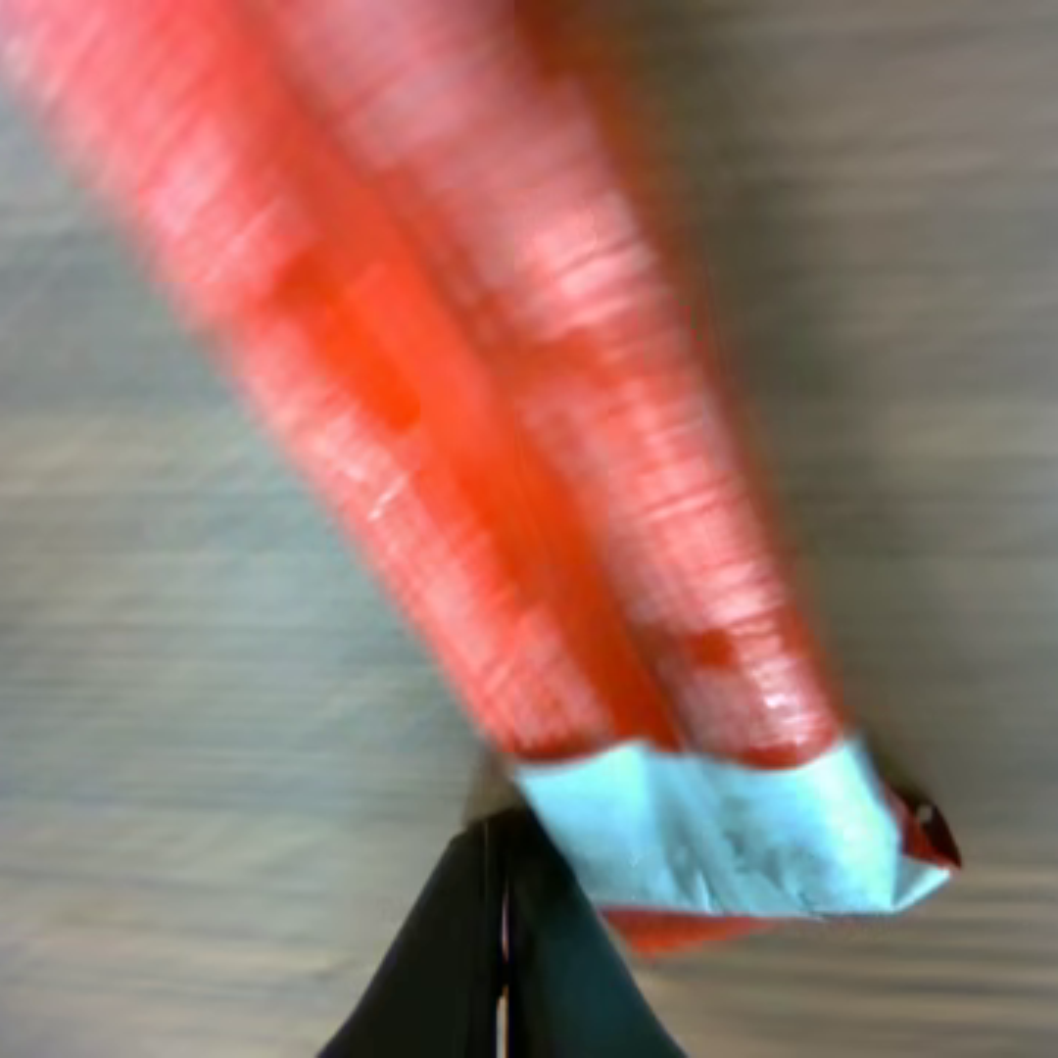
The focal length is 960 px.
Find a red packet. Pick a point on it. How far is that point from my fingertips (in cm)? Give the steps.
Where the fingertips would meet: at (503, 876), depth ≈ 9.5 cm
Red packet: at (360, 160), depth ≈ 5.8 cm
Ahead = object depth - fingertip depth = 5.8 - 9.5 = -3.7 cm
Right of the fingertips ≈ -0.9 cm
Down from the fingertips ≈ -5.7 cm
Straight-line distance = √(ahead² + right² + down²) = √((-3.7)² + (-0.9)² + (-5.7)²) = 6.9 cm
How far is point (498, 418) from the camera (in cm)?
6.6
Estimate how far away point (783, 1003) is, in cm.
10.4
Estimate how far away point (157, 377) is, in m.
0.070
